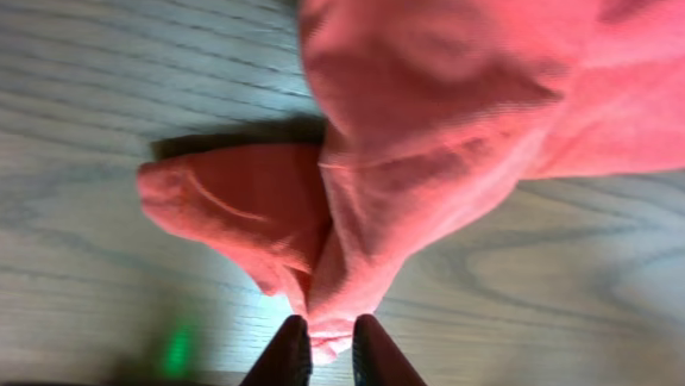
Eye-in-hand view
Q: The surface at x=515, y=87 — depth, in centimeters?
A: 13.2 centimeters
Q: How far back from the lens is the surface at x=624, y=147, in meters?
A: 0.159 meters
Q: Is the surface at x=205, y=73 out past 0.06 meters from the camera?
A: yes
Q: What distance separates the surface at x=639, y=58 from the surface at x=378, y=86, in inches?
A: 3.6 inches
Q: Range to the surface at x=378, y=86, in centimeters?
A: 13.1 centimeters
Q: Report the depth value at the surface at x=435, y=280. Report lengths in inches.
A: 8.1 inches
